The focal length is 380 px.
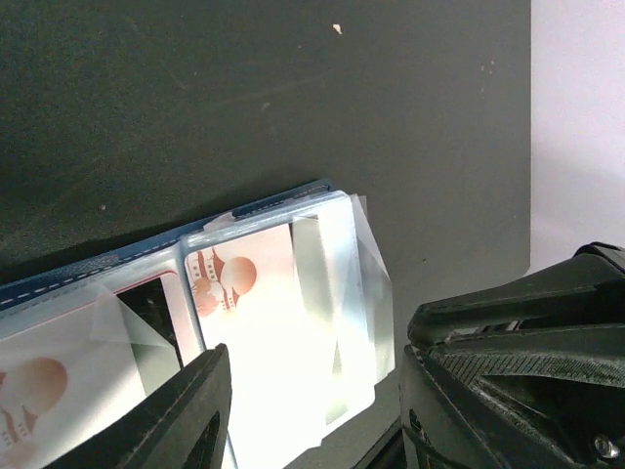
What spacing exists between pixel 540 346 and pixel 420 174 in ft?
0.529

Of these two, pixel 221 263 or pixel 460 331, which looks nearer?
pixel 221 263

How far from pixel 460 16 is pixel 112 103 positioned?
308 mm

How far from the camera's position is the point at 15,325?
0.265ft

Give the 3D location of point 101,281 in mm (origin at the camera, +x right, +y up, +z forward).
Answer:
(-52, -11, 94)

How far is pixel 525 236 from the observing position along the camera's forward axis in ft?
1.807

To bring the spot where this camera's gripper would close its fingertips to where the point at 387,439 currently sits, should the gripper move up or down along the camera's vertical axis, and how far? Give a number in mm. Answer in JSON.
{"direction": "down", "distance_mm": 90}

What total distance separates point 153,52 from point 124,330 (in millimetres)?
78

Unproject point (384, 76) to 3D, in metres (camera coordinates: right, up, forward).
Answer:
(0.040, 0.090, 0.215)

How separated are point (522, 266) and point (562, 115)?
0.252 m

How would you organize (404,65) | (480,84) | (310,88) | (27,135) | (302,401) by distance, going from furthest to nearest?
1. (480,84)
2. (404,65)
3. (310,88)
4. (302,401)
5. (27,135)

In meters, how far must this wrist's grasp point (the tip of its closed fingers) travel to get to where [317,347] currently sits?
0.051

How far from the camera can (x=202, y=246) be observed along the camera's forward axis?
11.4 cm

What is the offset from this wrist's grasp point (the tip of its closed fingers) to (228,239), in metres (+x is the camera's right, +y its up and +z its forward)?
(-0.027, 0.032, 0.024)

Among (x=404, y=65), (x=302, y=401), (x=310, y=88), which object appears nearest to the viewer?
(x=302, y=401)

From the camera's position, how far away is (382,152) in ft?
0.706

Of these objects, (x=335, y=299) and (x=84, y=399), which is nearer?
(x=84, y=399)

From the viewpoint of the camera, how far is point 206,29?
123 millimetres

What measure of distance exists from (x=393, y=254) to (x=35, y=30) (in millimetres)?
189

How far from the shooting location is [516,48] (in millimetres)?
470

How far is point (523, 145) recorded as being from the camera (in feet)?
1.704

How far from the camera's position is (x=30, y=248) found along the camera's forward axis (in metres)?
0.088

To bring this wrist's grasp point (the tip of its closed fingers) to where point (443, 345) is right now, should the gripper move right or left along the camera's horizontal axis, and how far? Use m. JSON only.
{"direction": "right", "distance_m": 0.040}

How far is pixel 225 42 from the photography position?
0.422 ft

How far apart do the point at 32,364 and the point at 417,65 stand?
9.90 inches

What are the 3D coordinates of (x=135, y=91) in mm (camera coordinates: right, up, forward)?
(-49, 41, 105)

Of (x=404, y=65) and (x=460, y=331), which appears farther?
(x=404, y=65)
